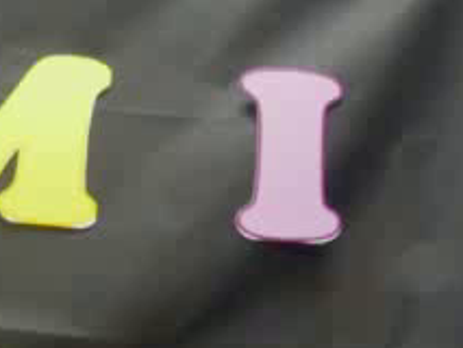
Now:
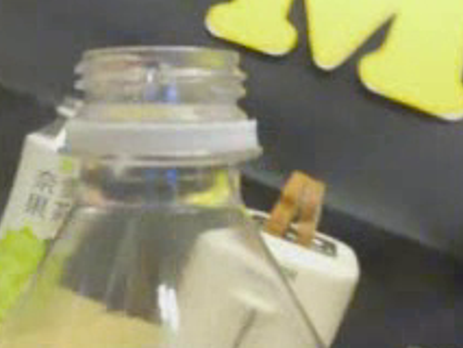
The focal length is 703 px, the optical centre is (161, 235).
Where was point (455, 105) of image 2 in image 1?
[84, 214]
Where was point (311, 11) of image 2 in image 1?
out of view
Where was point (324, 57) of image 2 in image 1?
out of view
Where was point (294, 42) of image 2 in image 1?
out of view
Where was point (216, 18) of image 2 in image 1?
out of view
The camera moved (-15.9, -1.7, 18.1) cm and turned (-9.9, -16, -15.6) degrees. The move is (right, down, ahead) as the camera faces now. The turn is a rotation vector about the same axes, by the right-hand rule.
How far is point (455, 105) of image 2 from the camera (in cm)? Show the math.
Same point in image 1: (84, 214)
Lens distortion: too large to triangulate
Depth by eye ≈ 76.4 cm
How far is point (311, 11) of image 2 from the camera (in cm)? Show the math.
Same point in image 1: out of view, so can't triangulate
Depth by eye ≈ 78.5 cm
